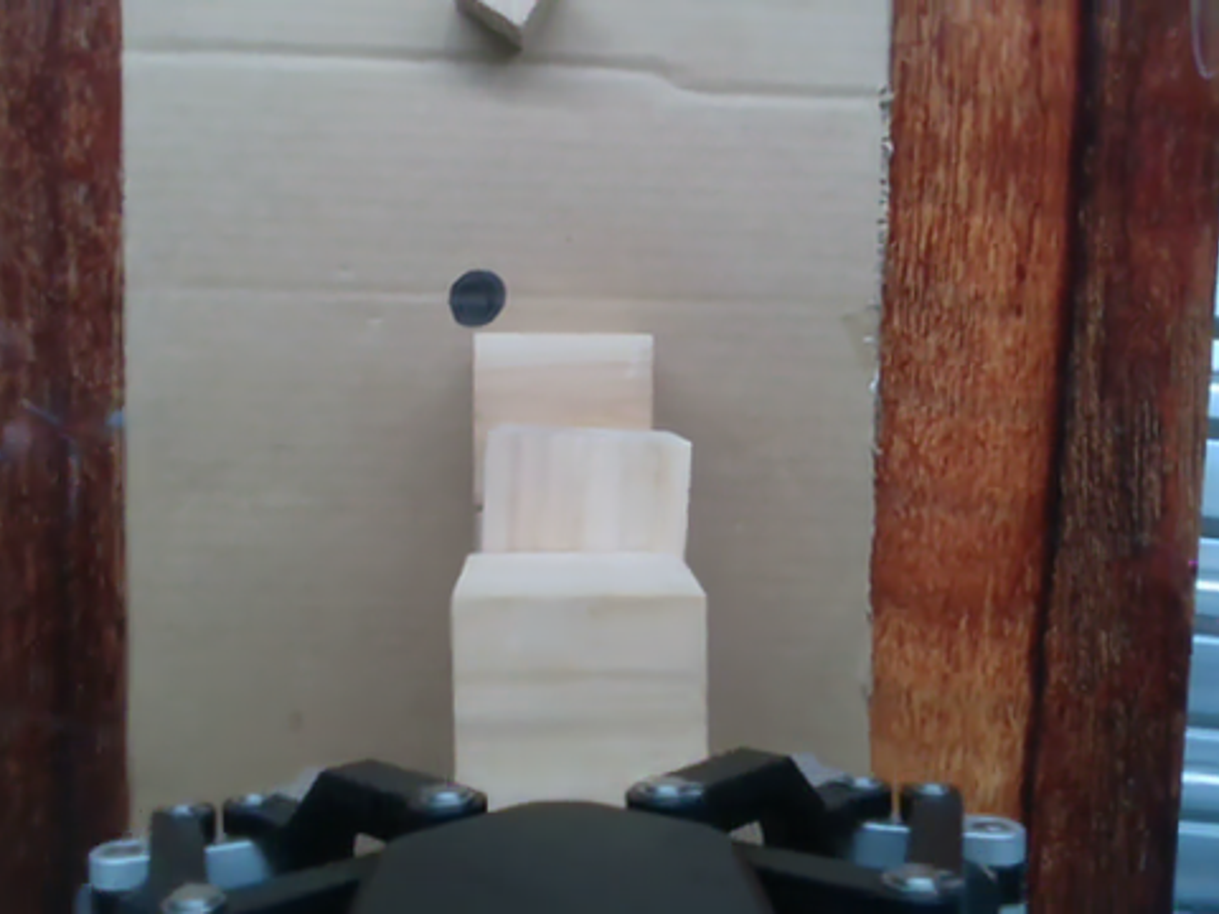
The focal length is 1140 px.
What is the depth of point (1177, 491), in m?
0.460
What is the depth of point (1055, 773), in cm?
46.7
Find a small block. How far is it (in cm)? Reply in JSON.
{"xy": [582, 483], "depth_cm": 32.7}
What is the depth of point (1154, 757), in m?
0.468
